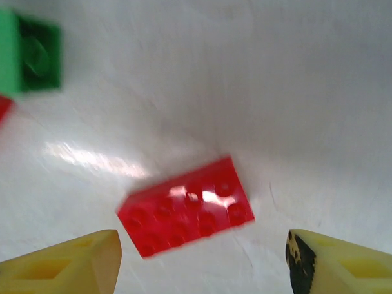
### Robot, how far forward along the gripper's pointing direction is the green lego at pixel (x=27, y=53) from your fingertips in centimetres?
4.3cm

### Is the gripper's aim off the green lego at pixel (x=27, y=53) by no more than 4.8cm? Reply YES or NO.
NO

